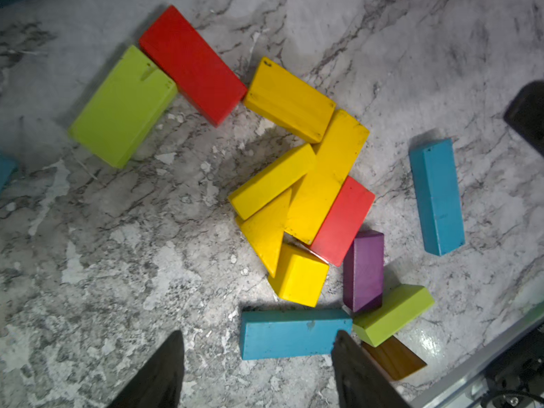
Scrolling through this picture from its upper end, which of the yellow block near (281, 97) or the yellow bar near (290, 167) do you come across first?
the yellow block
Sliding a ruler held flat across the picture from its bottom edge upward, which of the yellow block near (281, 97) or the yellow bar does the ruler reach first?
the yellow bar
